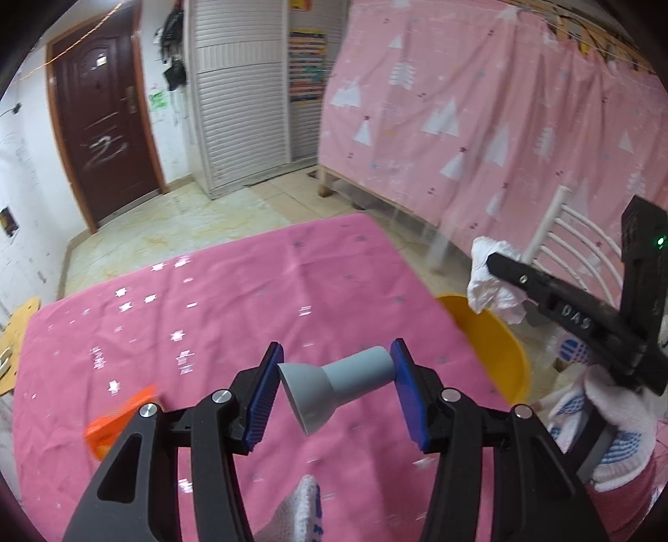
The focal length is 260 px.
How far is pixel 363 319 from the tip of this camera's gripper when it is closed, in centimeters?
10.0

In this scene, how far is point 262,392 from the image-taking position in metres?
0.08

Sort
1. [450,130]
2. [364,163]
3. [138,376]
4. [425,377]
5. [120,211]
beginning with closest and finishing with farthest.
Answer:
[425,377]
[138,376]
[450,130]
[364,163]
[120,211]

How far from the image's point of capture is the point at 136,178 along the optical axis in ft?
5.42

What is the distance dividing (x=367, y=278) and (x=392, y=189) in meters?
1.21

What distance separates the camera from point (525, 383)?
28.6 centimetres

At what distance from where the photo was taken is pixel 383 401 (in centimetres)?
17.5

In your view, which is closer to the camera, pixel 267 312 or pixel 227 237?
pixel 267 312

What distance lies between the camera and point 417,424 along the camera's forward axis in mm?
68

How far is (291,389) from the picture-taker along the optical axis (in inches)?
3.39

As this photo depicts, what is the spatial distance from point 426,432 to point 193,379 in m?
0.19

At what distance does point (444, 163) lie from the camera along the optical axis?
3.410ft

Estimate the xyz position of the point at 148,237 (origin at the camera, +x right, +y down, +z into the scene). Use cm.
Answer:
(-137.4, -34.3, 148.7)

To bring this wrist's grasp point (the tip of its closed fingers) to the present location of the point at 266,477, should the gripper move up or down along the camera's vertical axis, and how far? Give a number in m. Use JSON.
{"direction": "down", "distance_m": 0.097}

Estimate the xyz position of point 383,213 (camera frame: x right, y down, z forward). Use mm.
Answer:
(291, -435, 1520)

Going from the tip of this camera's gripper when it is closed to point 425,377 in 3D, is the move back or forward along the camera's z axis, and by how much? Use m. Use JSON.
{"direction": "back", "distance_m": 0.045}

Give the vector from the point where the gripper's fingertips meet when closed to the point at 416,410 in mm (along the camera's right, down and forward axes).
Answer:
(26, 6, -58)

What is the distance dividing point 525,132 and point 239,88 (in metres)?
1.76

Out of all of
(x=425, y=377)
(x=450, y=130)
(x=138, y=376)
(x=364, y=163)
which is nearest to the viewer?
(x=425, y=377)

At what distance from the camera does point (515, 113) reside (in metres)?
0.69

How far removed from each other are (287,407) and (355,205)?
1.67 metres

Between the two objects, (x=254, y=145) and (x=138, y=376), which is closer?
(x=138, y=376)

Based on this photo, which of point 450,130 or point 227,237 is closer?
point 450,130

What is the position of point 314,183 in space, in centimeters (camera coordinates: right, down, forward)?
(-17.6, -82.0, 197.1)

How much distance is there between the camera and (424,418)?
0.218 feet

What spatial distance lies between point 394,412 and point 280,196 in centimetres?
186.7

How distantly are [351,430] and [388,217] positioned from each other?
1461 mm
